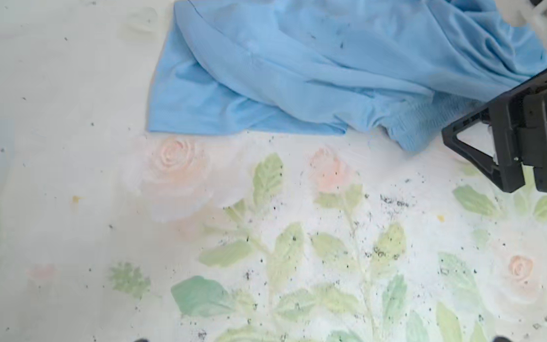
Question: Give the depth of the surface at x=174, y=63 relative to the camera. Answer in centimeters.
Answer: It's 38 cm away.

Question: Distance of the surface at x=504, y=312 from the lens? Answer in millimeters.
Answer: Estimated at 303 mm.

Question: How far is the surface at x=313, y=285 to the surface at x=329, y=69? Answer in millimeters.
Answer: About 206 mm, straight-line.

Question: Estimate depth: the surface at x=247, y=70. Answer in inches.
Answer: It's roughly 14 in from the lens.

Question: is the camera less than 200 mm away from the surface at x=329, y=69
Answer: nope

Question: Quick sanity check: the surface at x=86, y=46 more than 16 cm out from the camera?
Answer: yep

